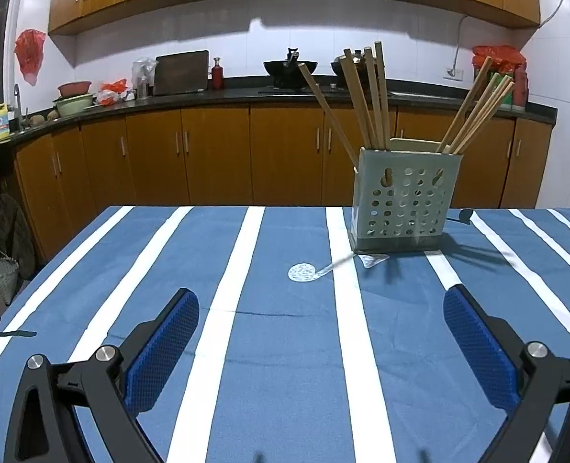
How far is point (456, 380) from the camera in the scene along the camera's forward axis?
0.199 metres

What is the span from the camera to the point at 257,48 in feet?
5.572

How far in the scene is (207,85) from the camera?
179.4 centimetres

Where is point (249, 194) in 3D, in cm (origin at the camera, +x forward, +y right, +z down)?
(161.2, -19.6, -20.0)

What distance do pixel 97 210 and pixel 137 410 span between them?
2.089 m

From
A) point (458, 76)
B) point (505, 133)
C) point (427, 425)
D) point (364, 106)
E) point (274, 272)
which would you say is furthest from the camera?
point (458, 76)

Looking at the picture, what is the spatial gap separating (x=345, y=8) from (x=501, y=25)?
126.1 cm

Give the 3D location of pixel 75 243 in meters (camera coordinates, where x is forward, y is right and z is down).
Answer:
(0.398, -0.347, 0.029)

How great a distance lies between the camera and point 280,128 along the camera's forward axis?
4.655 ft

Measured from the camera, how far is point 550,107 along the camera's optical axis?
1213 mm

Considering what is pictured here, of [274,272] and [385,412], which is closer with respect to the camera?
[385,412]

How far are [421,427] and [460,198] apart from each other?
1.702 metres

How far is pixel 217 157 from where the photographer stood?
151.4 centimetres

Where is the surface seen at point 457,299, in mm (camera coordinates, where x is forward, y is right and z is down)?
(95, 63, 27)

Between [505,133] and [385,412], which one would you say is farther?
[505,133]

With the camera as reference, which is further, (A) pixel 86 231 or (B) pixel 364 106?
(A) pixel 86 231

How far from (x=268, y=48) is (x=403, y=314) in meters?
1.933

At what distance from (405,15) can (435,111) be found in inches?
33.95

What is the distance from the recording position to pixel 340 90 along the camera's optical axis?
1.437m

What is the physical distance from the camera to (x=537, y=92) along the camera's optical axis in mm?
1312

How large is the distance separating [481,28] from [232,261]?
2390 millimetres

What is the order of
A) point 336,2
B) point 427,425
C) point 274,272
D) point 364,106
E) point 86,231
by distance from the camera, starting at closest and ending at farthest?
point 427,425 < point 364,106 < point 274,272 < point 86,231 < point 336,2

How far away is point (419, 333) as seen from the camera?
25.6 cm
